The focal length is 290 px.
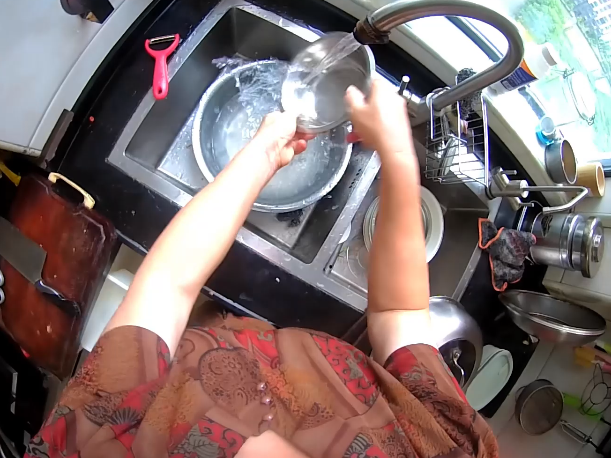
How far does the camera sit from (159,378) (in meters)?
0.19

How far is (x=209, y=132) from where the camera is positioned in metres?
0.62

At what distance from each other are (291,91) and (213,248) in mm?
299

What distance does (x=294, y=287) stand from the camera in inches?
20.02

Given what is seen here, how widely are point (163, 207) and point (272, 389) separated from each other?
353 millimetres

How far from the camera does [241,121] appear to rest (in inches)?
25.33

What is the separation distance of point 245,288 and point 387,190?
0.33 metres

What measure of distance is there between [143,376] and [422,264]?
12.80 inches

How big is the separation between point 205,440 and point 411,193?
0.32 m

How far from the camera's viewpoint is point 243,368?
0.893 feet

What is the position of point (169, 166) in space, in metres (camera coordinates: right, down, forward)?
(-0.324, -0.151, 0.626)

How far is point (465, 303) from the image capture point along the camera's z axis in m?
0.59

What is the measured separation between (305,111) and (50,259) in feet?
1.78

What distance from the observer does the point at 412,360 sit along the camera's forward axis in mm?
273

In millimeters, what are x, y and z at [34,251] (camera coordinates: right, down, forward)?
(-500, 46, 359)

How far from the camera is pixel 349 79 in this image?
1.469ft

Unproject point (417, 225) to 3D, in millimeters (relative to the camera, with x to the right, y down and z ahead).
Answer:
(137, -4, 333)

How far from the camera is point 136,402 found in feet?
0.52
